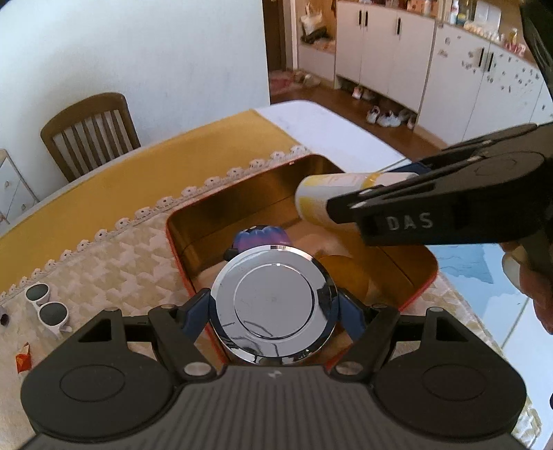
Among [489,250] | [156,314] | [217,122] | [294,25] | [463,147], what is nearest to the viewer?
[156,314]

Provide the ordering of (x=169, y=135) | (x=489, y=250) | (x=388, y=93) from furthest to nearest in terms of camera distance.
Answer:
1. (x=388, y=93)
2. (x=169, y=135)
3. (x=489, y=250)

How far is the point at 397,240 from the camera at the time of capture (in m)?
0.092

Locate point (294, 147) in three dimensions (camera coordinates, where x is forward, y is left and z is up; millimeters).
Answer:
(381, -31, 127)

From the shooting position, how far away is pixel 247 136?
16.04 inches

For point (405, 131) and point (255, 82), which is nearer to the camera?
point (255, 82)

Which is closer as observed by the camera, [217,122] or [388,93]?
[217,122]

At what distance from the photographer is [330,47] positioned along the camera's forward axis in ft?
6.662

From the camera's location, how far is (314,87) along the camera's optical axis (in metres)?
2.348

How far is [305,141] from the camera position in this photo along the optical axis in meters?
0.398

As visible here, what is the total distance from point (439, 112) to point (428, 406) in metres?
2.016

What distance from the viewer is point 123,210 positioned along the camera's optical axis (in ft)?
1.051

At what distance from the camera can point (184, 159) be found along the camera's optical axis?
1.244ft

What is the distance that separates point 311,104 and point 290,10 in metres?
2.547

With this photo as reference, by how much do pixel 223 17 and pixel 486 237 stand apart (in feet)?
3.900

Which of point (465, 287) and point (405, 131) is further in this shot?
point (405, 131)

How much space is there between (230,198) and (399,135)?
6.212 feet

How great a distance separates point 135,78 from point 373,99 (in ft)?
6.526

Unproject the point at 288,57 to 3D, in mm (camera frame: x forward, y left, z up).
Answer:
(2472, -157, 1977)

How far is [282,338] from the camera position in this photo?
12.4 cm

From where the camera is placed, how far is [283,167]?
0.263 metres

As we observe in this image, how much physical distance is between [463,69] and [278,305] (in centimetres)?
187.6

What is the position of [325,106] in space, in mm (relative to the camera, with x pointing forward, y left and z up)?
(2047, -446, 1085)
